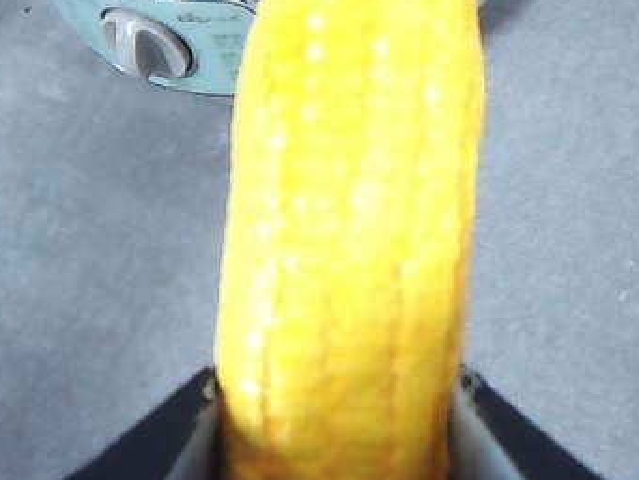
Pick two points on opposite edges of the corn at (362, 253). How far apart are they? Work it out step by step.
Real size ≈ 3.3 cm
Edges: (225, 244), (465, 261)
Size in pixels = √((465 - 225)² + (261 - 244)²) = 241 px
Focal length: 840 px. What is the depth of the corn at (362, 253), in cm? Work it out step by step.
Distance = focal length · real size / size in pixels = 840 · 3.3 / 241 = 11.5 cm
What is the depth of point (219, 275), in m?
0.400
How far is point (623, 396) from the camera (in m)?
0.346
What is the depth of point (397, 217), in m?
0.111
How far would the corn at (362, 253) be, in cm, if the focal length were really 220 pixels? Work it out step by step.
Distance = focal length · real size / size in pixels = 220 · 3.3 / 241 = 3.0 cm
